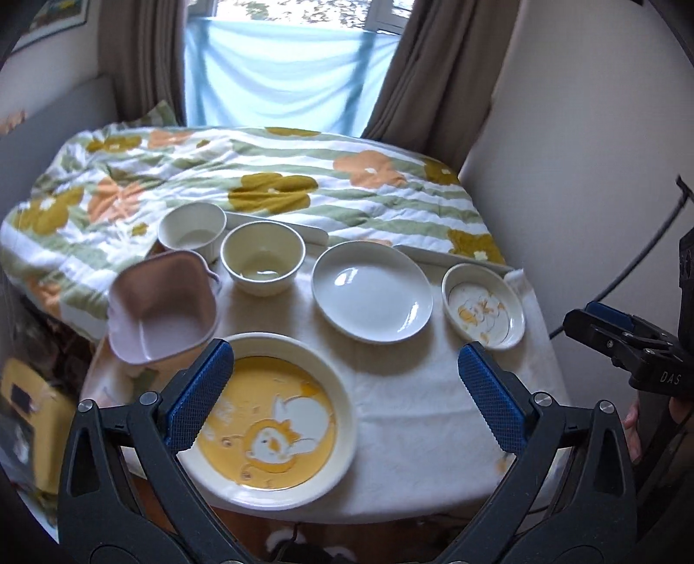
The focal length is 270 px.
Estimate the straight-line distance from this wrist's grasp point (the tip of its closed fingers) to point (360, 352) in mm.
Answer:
209

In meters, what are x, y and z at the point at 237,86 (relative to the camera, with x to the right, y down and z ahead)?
(-0.588, -0.969, 1.081)

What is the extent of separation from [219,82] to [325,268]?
1368 millimetres

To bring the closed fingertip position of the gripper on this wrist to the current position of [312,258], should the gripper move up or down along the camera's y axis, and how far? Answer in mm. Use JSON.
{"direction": "up", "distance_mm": 51}

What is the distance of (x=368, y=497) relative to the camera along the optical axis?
0.202 metres

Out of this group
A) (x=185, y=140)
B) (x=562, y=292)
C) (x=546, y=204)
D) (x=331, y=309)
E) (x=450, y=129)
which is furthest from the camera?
(x=450, y=129)

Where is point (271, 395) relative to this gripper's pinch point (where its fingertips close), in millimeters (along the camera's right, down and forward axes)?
(-85, 104, 131)

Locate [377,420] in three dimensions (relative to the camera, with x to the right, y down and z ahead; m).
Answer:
(0.033, 0.172, 0.269)

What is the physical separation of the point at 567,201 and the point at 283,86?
53.36 inches

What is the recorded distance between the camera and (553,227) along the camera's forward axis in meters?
0.712

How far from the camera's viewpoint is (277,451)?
22.1 cm

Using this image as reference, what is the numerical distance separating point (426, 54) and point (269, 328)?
4.080ft

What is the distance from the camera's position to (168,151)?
849 mm

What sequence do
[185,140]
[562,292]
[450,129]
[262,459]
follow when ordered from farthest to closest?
[450,129] > [185,140] > [562,292] > [262,459]

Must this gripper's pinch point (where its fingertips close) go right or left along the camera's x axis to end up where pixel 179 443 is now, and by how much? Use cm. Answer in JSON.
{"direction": "left", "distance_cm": 5.1}

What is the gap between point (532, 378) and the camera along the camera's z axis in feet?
1.072

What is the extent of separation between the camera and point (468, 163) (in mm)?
1297

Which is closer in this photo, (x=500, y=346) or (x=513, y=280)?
(x=500, y=346)

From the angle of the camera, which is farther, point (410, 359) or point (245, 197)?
point (245, 197)

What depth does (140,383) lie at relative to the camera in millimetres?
226

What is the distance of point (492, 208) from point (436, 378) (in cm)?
103.5

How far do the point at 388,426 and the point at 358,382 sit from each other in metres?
0.065

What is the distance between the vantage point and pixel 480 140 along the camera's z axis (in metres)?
1.181

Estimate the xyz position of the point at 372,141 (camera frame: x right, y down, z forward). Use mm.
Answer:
(120, -639, 1226)

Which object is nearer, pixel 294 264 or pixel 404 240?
pixel 294 264

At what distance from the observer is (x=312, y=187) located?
0.883 m

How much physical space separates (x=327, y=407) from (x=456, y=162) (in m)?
1.355
